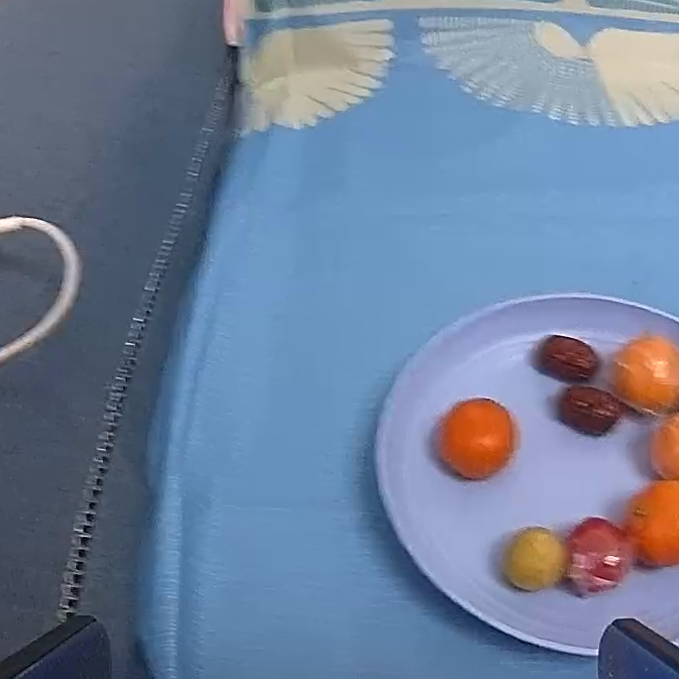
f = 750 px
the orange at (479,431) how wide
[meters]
0.037
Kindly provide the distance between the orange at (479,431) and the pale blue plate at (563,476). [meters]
0.047
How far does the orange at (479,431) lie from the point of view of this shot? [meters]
0.332
